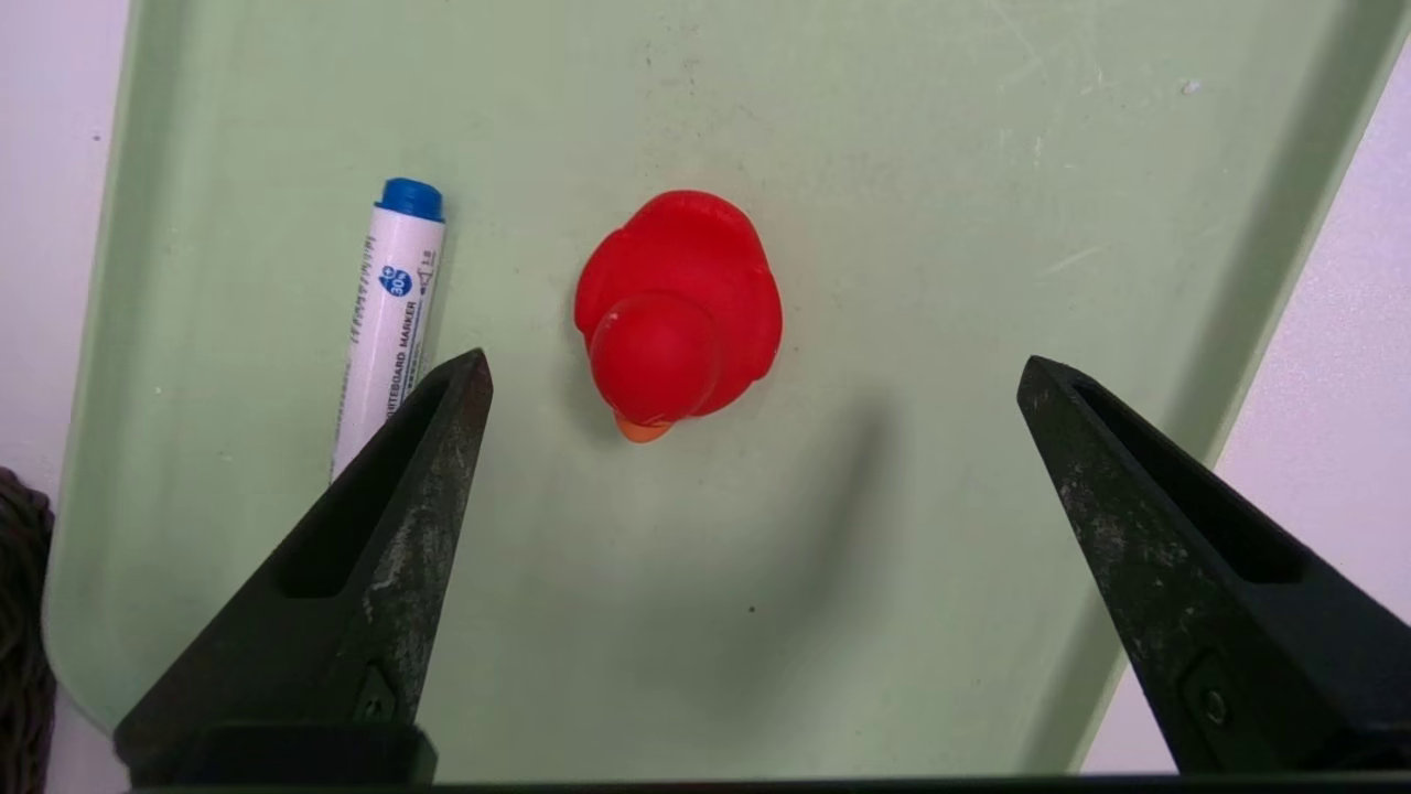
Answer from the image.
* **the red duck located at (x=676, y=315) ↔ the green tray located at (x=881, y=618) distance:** 9.7 centimeters
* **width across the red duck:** 4.3 centimeters
